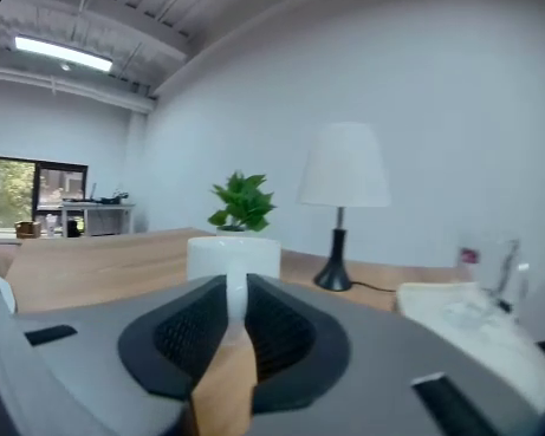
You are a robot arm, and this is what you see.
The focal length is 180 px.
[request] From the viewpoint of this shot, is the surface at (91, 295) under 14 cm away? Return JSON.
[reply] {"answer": false}
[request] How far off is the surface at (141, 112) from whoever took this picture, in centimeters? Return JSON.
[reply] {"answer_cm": 234.0}
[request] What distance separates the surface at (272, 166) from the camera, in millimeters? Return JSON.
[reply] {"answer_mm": 1253}
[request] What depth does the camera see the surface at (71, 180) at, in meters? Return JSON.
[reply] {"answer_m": 1.880}
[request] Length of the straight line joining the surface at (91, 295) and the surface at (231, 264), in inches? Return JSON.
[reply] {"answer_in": 13.8}
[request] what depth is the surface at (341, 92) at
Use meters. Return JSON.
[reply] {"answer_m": 0.948}
